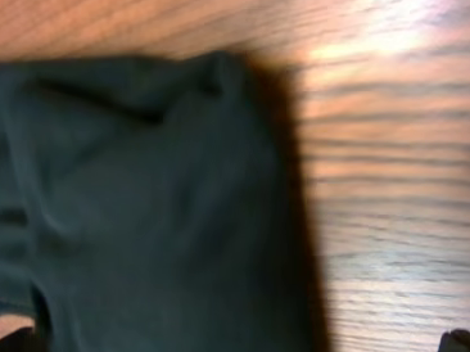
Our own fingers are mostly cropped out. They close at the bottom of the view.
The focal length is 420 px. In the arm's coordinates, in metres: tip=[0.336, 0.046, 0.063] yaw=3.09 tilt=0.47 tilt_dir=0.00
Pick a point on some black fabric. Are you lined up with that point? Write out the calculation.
Black fabric: pixel (60, 188)
Going straight down, the gripper lands at: (332, 215)
Error right in the image ≈ -0.107 m
Error up in the image ≈ 0.000 m
Image right, in the arm's axes = (cos(yaw), sin(yaw)) = (cos(3.09), sin(3.09)) = (-0.999, 0.052)
Image up, in the arm's axes = (-sin(yaw), cos(yaw)) = (-0.052, -0.999)
Move = error right × image right + error up × image up = -0.107 × (-0.999, 0.052) + 0.000 × (-0.052, -0.999) = (0.107, -0.006) m
Goal = tip + move = (0.336, 0.046) + (0.107, -0.006) = (0.443, 0.040) m
Length of the move = √(0.107² + (-0.006)²) = 0.107 m
Lined up (within 0.02 m)? 0.107 ≥ 0.02, so no
